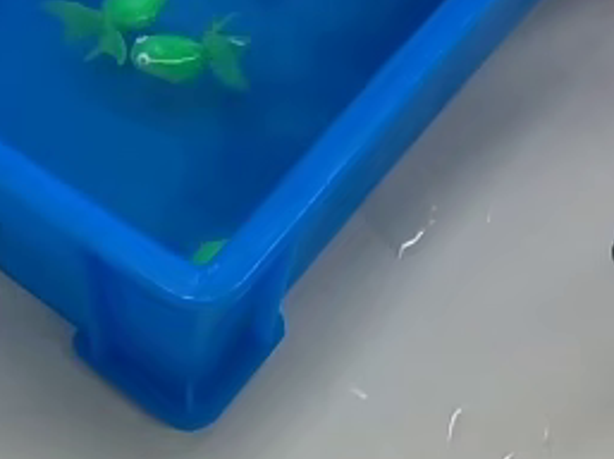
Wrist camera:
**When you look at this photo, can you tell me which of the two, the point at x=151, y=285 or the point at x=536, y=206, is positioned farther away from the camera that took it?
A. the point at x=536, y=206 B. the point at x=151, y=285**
A

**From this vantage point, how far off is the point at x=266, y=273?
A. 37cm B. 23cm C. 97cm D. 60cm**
B

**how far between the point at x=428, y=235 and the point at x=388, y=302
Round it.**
3cm

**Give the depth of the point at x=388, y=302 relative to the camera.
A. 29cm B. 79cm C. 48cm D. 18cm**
A

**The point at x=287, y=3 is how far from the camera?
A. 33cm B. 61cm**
A

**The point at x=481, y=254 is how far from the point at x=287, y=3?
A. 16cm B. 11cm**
B

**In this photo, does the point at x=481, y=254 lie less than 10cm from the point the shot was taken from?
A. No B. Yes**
A

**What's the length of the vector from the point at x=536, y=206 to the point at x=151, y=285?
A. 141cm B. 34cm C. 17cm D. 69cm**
C

